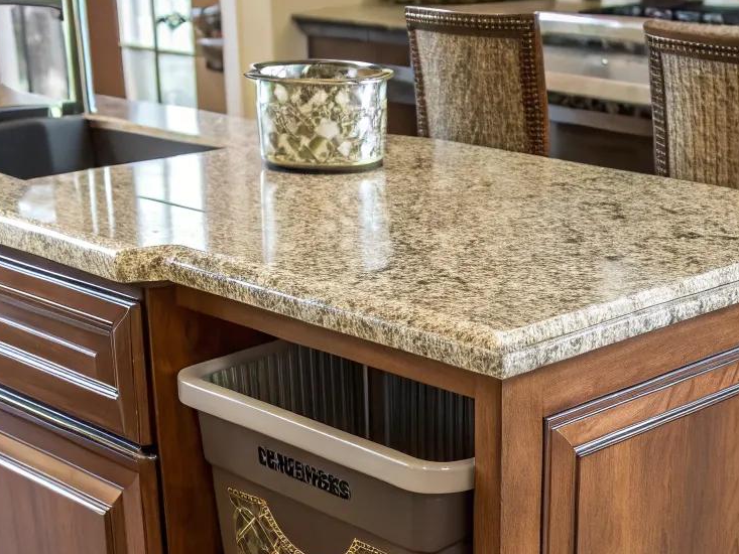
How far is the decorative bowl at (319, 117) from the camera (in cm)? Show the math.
Endpoints: (246, 75), (392, 75)
Physical span: about 19.7 cm
Span in the image = 392 - 246 = 146 px
Focal length: about 1310 px
Distance = focal length * physical span / span in the image = 1310 * 19.7 / 146 = 176.8 cm
